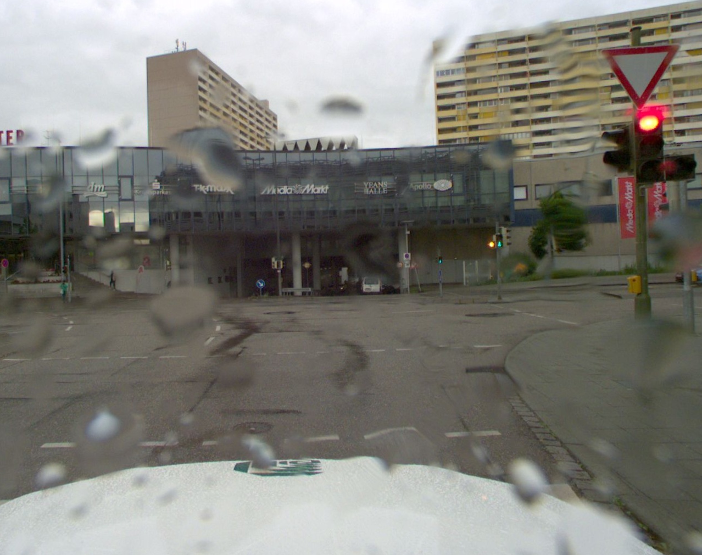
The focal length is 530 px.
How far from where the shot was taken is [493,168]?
4802 cm

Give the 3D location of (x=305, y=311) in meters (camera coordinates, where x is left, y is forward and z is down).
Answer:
(1.84, 20.05, 1.25)

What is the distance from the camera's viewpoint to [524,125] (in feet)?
23.1

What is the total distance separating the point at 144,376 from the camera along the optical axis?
7.38 m

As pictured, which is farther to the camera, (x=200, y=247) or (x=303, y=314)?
(x=200, y=247)

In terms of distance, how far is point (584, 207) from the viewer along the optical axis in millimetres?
53961

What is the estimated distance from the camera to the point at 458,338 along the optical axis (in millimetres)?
10903

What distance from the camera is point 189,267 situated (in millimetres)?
48170

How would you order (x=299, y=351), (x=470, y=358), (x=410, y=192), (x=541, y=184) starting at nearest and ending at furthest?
1. (x=470, y=358)
2. (x=299, y=351)
3. (x=410, y=192)
4. (x=541, y=184)

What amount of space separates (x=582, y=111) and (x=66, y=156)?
41.8 metres

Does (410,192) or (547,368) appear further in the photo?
(410,192)

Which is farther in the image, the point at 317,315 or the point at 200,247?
the point at 200,247

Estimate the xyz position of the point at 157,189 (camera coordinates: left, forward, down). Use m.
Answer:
(15.99, 41.67, -7.18)

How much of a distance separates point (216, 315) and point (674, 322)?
13264mm

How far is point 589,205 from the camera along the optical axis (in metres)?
53.8

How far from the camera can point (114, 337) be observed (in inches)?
472

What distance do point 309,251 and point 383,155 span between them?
15115 mm

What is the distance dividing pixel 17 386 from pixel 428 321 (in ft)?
34.6

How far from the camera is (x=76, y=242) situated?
4437 cm

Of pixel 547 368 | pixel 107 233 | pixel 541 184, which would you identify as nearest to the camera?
pixel 547 368

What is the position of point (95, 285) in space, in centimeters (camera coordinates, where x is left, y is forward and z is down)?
(2241, 4373, 73)

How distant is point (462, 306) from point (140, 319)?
11.7 m

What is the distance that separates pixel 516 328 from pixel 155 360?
25.4 feet
